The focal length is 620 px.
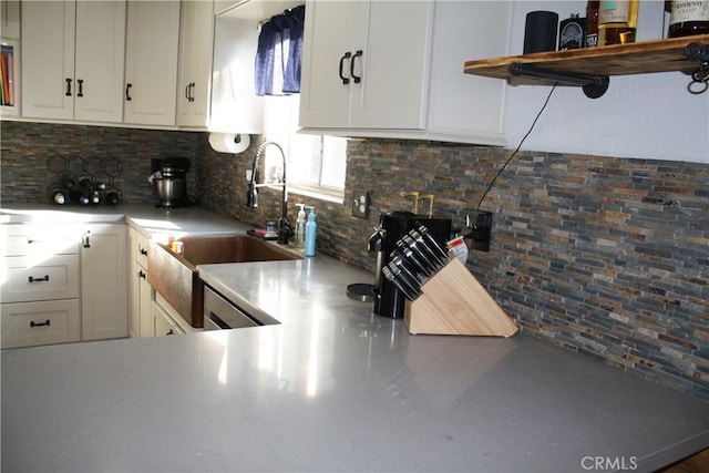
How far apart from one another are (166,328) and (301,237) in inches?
30.5

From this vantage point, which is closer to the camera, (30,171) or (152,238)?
(152,238)

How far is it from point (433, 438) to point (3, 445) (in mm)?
726

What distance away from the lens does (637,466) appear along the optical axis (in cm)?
113

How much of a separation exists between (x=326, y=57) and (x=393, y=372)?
1163 millimetres

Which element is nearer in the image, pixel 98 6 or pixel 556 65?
pixel 556 65

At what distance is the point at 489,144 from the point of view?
1816 millimetres

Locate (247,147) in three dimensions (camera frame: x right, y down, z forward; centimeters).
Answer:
(-64, -53, 371)

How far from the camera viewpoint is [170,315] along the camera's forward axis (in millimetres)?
2918

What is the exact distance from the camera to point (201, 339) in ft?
5.15

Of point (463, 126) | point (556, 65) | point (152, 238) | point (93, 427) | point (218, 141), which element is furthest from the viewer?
point (218, 141)

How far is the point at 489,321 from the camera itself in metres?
1.73

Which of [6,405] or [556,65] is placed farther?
[556,65]

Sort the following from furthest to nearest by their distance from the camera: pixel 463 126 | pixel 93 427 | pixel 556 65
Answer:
1. pixel 463 126
2. pixel 556 65
3. pixel 93 427

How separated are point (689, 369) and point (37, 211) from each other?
3.54 m

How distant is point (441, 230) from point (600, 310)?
504mm

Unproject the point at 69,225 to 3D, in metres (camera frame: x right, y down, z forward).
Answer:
(-1.64, -0.06, 3.58)

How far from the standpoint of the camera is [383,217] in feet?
6.26

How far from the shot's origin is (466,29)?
173 centimetres

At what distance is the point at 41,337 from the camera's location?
3635 mm

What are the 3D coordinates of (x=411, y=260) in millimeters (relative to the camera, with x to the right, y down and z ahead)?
(159, 68, 1731)

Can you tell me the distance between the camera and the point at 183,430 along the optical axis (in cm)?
109

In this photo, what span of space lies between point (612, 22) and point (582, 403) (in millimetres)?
803
